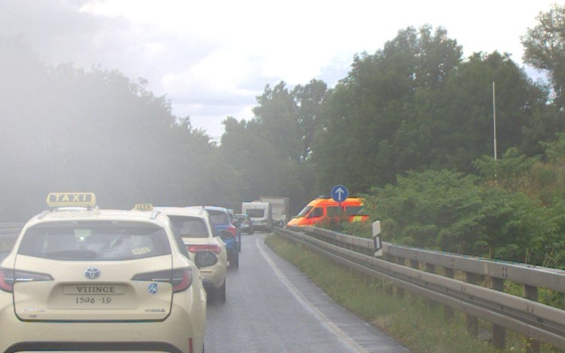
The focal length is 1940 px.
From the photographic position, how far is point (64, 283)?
14.7 m

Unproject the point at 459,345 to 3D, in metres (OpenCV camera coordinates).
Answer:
(1.86, 1.77, 20.52)

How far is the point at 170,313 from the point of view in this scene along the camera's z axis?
14.7 meters

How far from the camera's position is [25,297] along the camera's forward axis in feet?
48.2

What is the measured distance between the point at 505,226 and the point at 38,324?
134ft

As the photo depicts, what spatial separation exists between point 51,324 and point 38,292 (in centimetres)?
27

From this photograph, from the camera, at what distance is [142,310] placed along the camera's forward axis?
14711 mm

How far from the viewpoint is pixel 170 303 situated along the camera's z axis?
14.8 meters

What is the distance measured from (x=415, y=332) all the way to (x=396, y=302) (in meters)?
4.27

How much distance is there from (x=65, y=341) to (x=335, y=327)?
996 cm

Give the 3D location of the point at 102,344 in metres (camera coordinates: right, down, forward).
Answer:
(-1.36, 1.27, 14.63)

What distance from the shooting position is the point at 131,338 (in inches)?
576

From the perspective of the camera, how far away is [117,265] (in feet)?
48.5

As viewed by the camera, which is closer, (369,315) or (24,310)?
(24,310)

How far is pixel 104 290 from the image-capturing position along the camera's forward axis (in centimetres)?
1471

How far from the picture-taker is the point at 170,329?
14.7m

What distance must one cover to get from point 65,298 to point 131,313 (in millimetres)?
515

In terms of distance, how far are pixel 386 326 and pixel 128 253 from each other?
8.70 m

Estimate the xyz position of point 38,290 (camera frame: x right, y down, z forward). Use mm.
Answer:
(-1857, 864, 14725)
